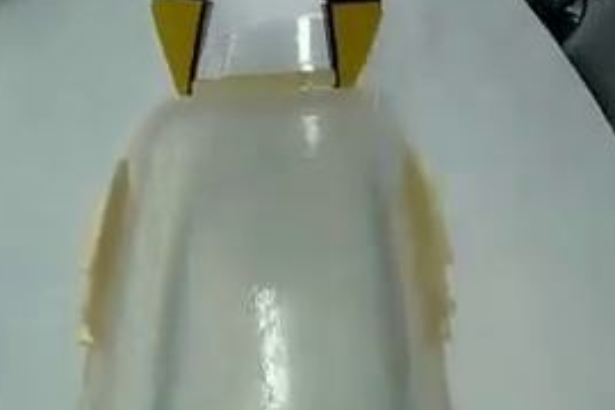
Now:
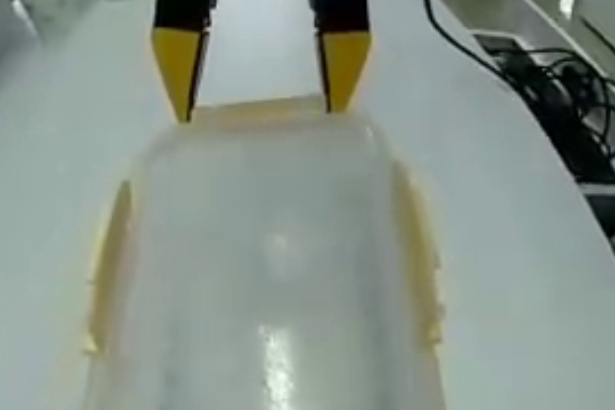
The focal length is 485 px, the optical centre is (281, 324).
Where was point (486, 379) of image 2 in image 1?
[445, 88]
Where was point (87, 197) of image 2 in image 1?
hidden
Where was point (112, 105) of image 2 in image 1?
out of view
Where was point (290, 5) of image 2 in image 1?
out of view
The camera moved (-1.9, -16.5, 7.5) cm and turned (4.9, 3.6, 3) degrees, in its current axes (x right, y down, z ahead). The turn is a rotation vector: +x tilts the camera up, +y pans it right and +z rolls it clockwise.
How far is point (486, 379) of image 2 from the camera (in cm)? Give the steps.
Match in image 1: (445, 88)
Lens distortion: too large to triangulate
Depth ≈ 22.7 cm
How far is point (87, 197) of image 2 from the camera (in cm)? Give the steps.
Match in image 1: hidden, so can't triangulate
Depth ≈ 30.5 cm
